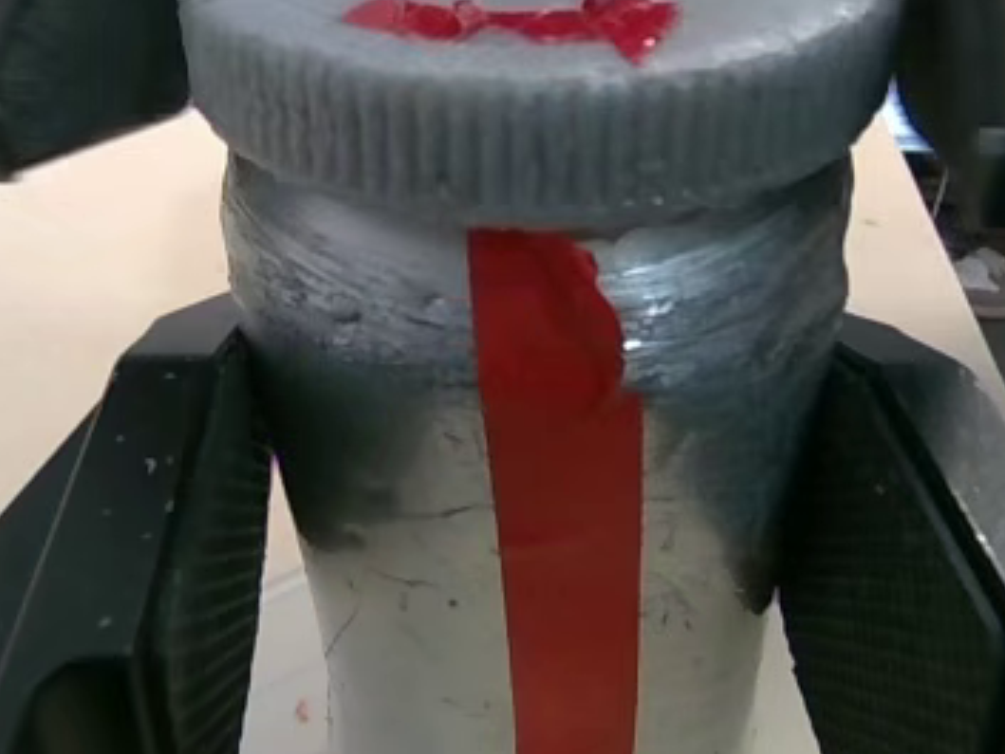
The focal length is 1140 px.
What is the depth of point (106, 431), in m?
0.073
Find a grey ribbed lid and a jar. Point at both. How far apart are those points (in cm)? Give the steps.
Grey ribbed lid: pixel (545, 49), depth ≈ 6.0 cm
Jar: pixel (533, 621), depth ≈ 7.7 cm
Offset across the image ≈ 3.6 cm
Depth offset = 7.7 - 6.0 = 1.7 cm
Distance = sqrt(offset across the image^2 + depth offset^2) = sqrt(3.6^2 + 1.7^2) = 4.0 cm
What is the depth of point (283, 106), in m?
0.064
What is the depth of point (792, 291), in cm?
6.9
